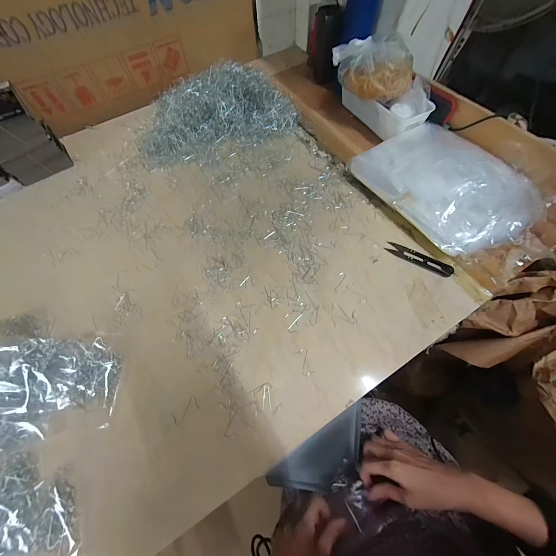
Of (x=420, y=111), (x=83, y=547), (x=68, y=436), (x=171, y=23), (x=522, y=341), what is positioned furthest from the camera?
(x=171, y=23)

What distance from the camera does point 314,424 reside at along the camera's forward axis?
30.2cm

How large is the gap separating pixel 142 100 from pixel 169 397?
690 millimetres

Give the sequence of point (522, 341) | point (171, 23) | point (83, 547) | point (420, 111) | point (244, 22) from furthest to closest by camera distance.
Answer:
point (244, 22)
point (171, 23)
point (420, 111)
point (522, 341)
point (83, 547)

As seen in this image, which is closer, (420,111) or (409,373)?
(420,111)

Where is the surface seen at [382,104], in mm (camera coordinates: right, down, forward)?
(203, -335, 479)

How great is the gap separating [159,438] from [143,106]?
2.331 feet

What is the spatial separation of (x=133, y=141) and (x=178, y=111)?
0.136 metres

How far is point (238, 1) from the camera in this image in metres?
0.581

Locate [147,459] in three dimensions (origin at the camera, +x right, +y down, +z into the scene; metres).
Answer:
(-0.152, 0.212, 0.289)

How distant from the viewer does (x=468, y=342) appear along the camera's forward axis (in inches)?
17.93

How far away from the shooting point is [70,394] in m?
0.310

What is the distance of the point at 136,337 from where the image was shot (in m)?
0.352

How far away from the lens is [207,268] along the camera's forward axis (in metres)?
0.400

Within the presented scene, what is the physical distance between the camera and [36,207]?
0.474 m

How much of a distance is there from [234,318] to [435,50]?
0.769m

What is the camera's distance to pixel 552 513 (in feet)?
0.938

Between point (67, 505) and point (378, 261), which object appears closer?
point (67, 505)

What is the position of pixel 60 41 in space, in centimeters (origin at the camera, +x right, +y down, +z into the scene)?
(-41.2, -44.8, 46.8)

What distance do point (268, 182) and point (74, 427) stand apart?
1.537 feet

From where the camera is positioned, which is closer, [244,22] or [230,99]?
[230,99]

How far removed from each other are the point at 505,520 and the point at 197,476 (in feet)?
1.184

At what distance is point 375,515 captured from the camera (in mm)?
350
